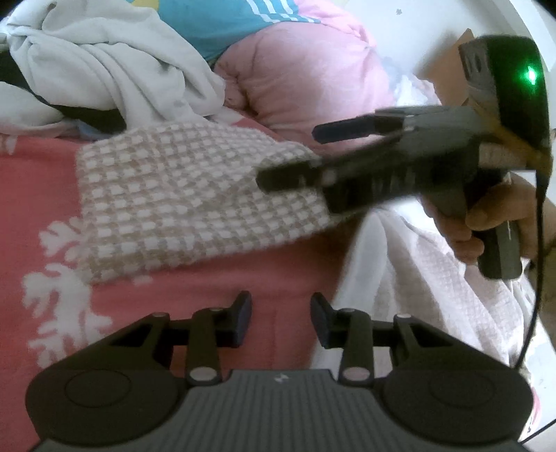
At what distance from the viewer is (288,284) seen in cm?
20.3

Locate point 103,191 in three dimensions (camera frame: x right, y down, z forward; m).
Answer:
(-0.114, -0.030, 0.137)

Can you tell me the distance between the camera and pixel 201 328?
8.8cm

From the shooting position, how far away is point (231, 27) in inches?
11.18

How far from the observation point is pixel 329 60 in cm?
33.5

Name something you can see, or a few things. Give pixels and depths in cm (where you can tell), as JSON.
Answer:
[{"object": "beige-and-white checked knit garment", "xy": [195, 194], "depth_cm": 17.9}, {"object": "crumpled white cloth", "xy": [104, 58], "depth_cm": 14.5}, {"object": "coral-red bedspread", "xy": [208, 278], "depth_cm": 16.0}, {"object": "green light", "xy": [531, 74]}, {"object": "plump pink quilt", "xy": [312, 76], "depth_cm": 33.8}, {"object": "fabric", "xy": [427, 278]}]

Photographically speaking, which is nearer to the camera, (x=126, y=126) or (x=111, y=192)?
(x=111, y=192)

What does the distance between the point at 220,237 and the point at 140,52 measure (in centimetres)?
20.0

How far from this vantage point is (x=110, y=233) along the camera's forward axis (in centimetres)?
12.4

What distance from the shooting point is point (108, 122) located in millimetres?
179

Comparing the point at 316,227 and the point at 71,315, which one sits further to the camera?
the point at 316,227

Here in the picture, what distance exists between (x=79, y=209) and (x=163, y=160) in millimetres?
73

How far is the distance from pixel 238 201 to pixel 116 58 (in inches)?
7.04

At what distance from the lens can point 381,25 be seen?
157.9 cm

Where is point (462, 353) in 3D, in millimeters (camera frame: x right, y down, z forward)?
(56, 36, 61)

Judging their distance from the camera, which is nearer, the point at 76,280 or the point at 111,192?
the point at 76,280

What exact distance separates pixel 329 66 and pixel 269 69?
9.5 centimetres

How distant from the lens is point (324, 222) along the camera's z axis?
0.698 ft
